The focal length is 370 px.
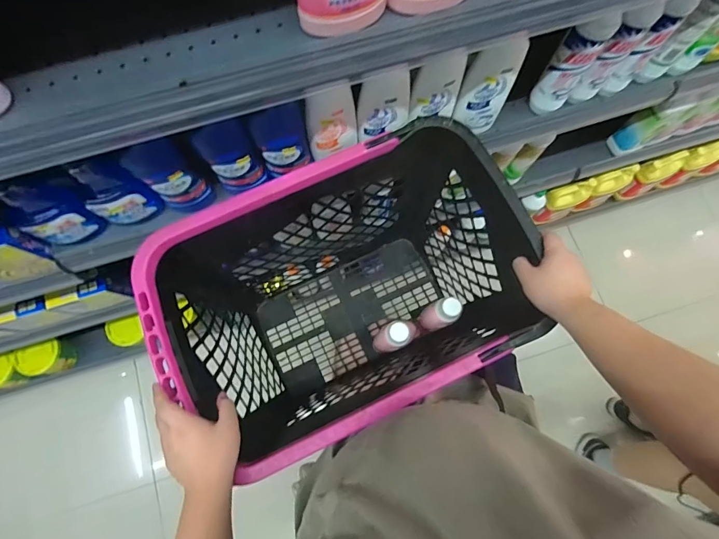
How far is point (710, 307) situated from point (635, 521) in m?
1.782

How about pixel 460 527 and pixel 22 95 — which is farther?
pixel 22 95

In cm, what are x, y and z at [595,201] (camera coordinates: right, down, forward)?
(82.8, -23.7, 131.3)

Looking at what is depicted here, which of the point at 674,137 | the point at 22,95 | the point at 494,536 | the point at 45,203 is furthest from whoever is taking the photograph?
the point at 674,137

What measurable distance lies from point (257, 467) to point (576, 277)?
0.468m

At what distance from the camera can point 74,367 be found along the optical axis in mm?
1267

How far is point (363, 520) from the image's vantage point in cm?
27.8

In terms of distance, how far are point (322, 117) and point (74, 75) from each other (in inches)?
11.44

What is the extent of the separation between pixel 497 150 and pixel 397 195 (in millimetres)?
242

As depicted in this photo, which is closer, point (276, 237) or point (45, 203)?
point (45, 203)

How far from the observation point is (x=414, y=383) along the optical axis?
508 mm

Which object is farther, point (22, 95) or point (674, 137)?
point (674, 137)

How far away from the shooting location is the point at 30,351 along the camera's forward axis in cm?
115.9

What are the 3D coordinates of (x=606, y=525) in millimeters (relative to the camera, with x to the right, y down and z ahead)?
(141, 147, 214)

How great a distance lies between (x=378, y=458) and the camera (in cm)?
34.3

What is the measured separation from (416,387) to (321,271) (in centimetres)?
54.2

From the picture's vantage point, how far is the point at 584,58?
574 mm

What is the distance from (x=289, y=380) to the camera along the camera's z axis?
916mm

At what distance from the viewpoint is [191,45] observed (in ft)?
1.334

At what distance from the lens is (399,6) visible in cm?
40.7

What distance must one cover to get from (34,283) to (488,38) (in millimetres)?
918

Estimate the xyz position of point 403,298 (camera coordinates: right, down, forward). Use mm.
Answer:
(114, 75, 974)

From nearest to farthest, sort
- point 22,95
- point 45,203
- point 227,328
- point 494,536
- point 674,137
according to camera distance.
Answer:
point 494,536 < point 22,95 < point 45,203 < point 227,328 < point 674,137
